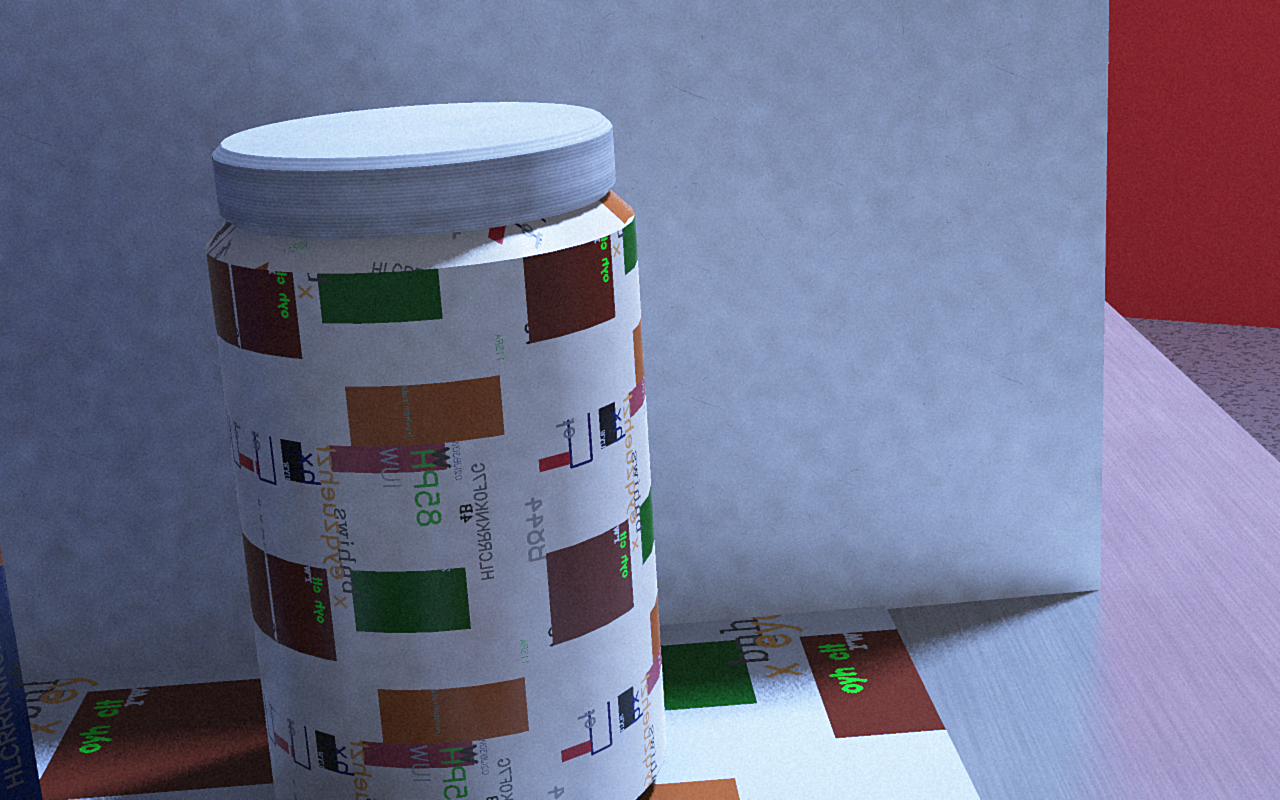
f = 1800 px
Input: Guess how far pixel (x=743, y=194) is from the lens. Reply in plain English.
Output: I'd estimate 0.445 meters.
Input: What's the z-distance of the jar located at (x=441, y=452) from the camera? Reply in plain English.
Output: The camera is 0.332 meters from the jar located at (x=441, y=452).
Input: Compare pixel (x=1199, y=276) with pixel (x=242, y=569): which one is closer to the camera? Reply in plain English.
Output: That would be pixel (x=242, y=569).
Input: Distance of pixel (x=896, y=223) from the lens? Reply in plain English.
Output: Depth: 0.451 meters.
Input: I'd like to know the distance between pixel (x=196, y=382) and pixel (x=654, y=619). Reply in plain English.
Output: Roughly 0.140 meters.
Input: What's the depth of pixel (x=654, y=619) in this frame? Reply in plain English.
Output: I'd say 0.379 meters.
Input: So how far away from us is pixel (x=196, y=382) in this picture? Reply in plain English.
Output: About 0.446 meters.
